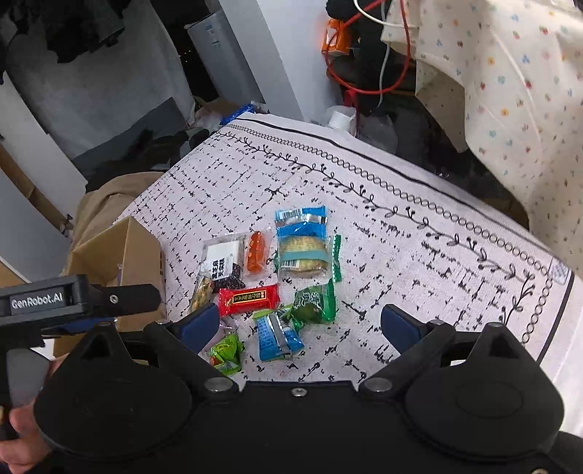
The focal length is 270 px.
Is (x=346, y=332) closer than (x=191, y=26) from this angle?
Yes

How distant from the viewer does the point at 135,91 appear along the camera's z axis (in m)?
1.43

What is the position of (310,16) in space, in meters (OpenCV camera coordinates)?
(0.037, -0.764, 0.698)

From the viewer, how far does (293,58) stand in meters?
0.77

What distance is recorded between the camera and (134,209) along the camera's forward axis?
0.53m

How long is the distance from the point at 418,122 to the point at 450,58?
0.53 meters

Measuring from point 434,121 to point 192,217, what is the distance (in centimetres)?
68.2

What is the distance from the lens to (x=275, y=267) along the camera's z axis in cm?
31.1

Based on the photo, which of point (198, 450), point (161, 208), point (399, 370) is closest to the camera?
point (198, 450)

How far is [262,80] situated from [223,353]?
994 mm

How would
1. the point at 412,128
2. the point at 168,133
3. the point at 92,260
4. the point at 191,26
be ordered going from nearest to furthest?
1. the point at 92,260
2. the point at 412,128
3. the point at 191,26
4. the point at 168,133

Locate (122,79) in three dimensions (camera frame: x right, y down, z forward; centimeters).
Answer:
(-120.3, -108.8, 132.0)

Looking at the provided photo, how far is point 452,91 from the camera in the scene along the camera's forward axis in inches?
19.33

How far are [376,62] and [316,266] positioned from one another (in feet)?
1.97

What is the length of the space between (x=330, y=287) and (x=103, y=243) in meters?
0.36

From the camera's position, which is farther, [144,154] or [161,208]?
[144,154]

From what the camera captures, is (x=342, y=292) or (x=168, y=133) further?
(x=168, y=133)

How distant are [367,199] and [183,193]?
351 mm

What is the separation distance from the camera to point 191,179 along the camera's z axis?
0.51 metres

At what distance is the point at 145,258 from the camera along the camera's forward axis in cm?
34.2

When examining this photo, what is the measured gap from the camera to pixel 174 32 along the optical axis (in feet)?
4.48

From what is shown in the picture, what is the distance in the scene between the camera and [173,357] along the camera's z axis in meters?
0.07

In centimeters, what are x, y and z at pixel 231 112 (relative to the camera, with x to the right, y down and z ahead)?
(-41.9, -78.5, 151.3)
